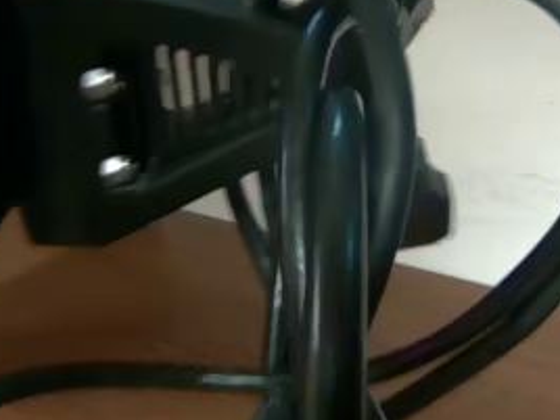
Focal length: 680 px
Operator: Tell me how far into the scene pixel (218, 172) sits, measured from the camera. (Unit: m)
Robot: 0.159 metres
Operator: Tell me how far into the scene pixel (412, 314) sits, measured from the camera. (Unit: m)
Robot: 0.758 metres
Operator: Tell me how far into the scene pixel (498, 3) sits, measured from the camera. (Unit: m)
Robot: 0.634 metres
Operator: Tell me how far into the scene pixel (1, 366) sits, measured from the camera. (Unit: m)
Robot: 0.821 metres
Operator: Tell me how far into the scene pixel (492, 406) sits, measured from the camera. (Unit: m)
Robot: 0.603 metres
